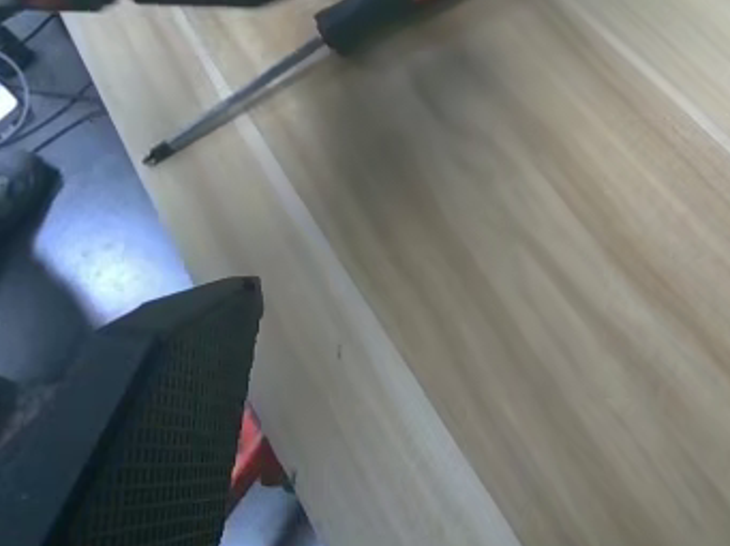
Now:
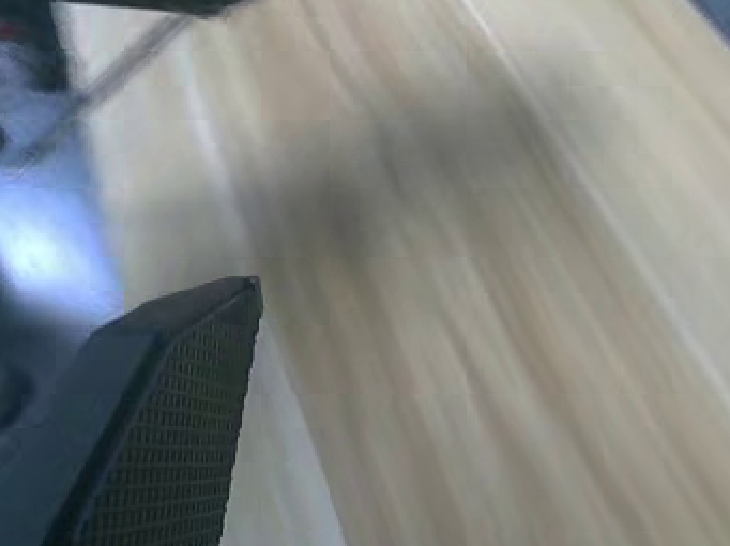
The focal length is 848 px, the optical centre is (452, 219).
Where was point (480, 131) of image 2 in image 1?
[511, 36]
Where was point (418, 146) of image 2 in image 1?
[451, 68]
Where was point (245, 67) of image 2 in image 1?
[256, 35]
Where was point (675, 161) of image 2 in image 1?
[723, 13]
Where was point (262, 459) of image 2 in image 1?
[376, 421]
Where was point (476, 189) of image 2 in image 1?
[522, 96]
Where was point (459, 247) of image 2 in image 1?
[519, 160]
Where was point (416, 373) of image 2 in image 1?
[508, 299]
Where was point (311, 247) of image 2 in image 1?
[370, 198]
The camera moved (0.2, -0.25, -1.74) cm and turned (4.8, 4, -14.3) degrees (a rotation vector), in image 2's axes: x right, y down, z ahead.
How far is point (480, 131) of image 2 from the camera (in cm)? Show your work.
Match in image 1: (511, 36)
Lens distortion: small
Without the rotation = (511, 36) rotated by (-4.8, -4, 14.3) degrees = (486, 122)
Shift in y = 122 - 131 = -9 px, too small to triangulate
Estimated depth ~ 39.8 cm
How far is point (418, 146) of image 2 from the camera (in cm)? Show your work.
Match in image 1: (451, 68)
Lens distortion: small
Without the rotation = (451, 68) rotated by (-4.8, -4, 14.3) degrees = (421, 137)
Shift in y = 137 - 146 = -9 px, too small to triangulate
Estimated depth ~ 39.3 cm
